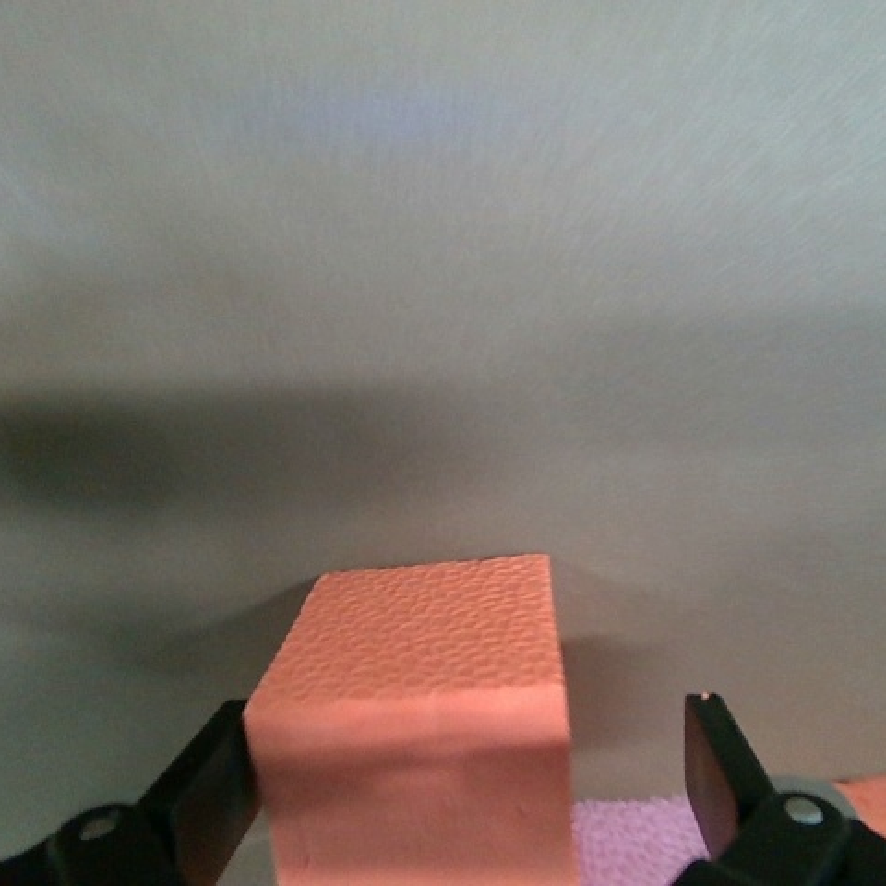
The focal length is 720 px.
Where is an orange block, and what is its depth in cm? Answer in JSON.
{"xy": [407, 724], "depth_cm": 12.9}
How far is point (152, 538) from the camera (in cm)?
18.3
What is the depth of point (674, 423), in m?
0.179
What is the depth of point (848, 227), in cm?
16.8
